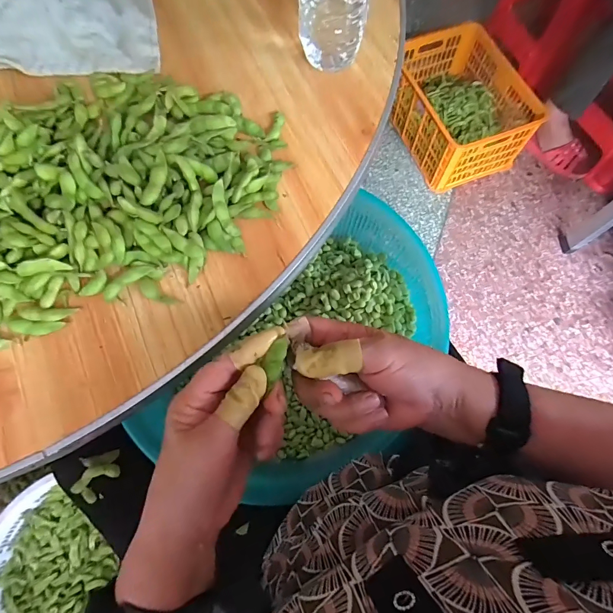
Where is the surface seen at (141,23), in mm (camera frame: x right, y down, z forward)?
(-192, -330, 426)

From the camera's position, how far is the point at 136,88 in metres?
0.393

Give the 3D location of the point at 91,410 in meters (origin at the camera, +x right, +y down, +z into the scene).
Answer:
(-0.174, 0.084, 0.295)

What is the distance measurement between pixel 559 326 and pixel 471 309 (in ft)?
0.847

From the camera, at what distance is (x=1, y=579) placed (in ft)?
2.297

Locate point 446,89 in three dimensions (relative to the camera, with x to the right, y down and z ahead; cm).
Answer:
(46.9, -72.8, 122.7)

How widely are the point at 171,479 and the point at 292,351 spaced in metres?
0.110

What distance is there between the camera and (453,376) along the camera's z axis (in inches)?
10.14

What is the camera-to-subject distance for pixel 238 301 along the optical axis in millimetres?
322

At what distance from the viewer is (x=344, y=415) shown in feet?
0.822

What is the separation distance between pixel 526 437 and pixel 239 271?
0.851 feet

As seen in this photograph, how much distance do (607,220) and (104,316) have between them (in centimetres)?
134.2

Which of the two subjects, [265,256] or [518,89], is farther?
[518,89]

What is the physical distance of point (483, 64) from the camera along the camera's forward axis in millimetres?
1220

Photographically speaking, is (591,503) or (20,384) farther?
(20,384)

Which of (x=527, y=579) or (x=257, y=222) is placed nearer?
(x=527, y=579)

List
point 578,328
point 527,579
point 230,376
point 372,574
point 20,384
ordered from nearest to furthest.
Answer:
1. point 527,579
2. point 372,574
3. point 230,376
4. point 20,384
5. point 578,328

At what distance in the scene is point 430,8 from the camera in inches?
62.14

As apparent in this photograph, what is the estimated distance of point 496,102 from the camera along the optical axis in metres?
1.241

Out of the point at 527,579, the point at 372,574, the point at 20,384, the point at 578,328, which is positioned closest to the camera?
the point at 527,579

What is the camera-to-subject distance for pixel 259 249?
0.340m

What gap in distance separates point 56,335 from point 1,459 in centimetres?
10.1

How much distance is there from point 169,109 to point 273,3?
207mm
